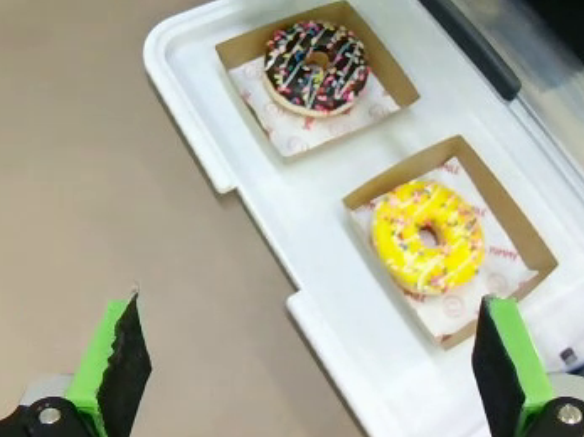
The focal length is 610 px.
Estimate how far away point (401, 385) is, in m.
0.43
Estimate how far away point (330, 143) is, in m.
0.52
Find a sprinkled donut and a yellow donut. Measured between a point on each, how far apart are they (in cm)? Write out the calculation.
Sprinkled donut: at (317, 71), depth: about 52.6 cm
Yellow donut: at (421, 205), depth: about 46.7 cm
Gap across the image: about 13.7 cm
Depth gap = 52.6 - 46.7 = 5.9 cm
Distance = sqrt(gap across the image^2 + depth gap^2) = sqrt(13.7^2 + 5.9^2) = 14.9 cm
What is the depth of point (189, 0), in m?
0.60
